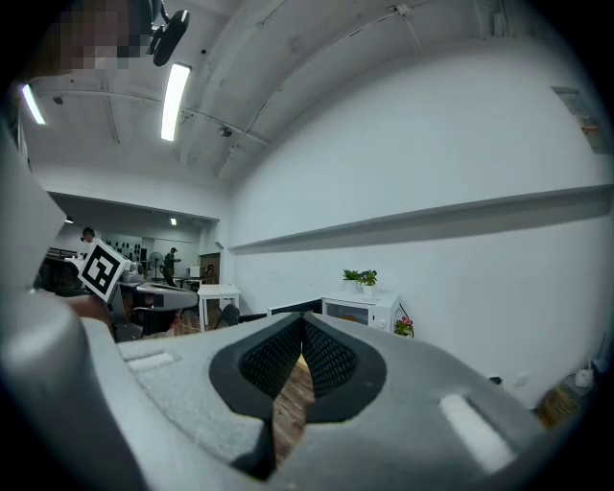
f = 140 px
Point (229, 156) — depth? Round it.
2.1 m
Say whether point (264, 119) sits closer to the lens than point (319, 127) does.
no
how much deeper in the frame is point (274, 287) than point (350, 257)
Round it.
0.6 m
Along the optical axis, what's the offset from point (285, 248) to point (231, 176)? Round it.
1.1 m
Estimate how far point (274, 287) lies from point (350, 257) in the physical scene. Round it.
1.1 m
Point (264, 119) is how far from point (319, 127)? Round it.
0.9 m
Can you measure point (231, 176) to point (285, 248)? Round it.
2.3 m
